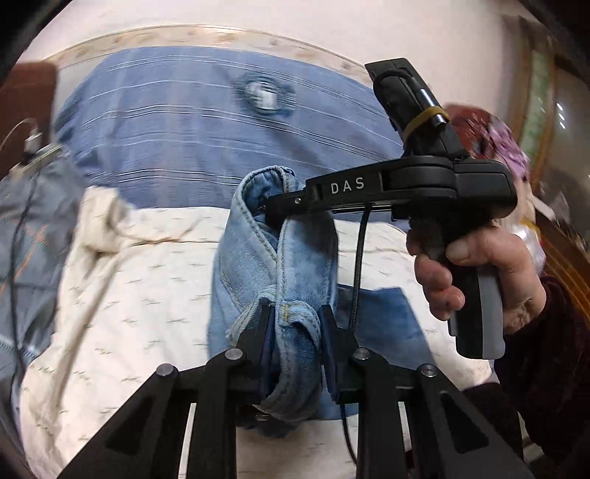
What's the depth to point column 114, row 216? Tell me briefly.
The range from the camera to point column 114, row 216 is 0.319m.
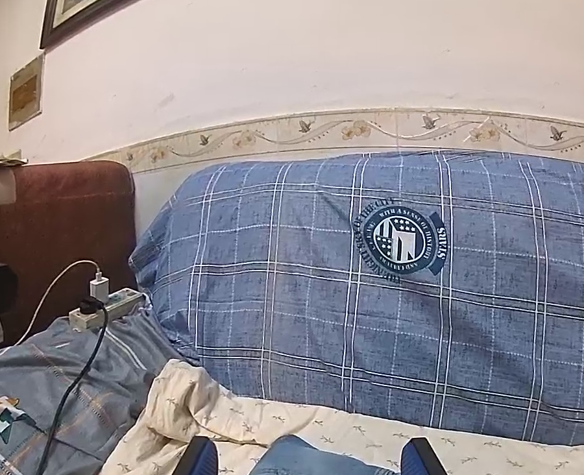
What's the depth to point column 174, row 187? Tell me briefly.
The range from the camera to point column 174, row 187 is 1.156m.
